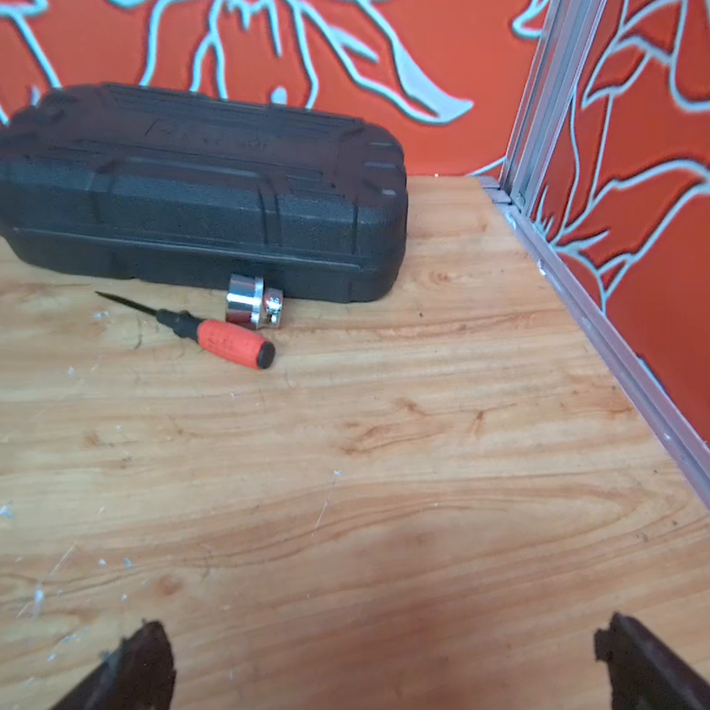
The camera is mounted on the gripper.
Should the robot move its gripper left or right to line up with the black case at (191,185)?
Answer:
Left.
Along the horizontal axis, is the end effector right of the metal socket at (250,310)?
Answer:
Yes.
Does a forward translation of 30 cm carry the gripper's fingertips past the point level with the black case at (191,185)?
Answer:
Yes.
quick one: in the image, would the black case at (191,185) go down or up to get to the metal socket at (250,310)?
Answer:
Down.
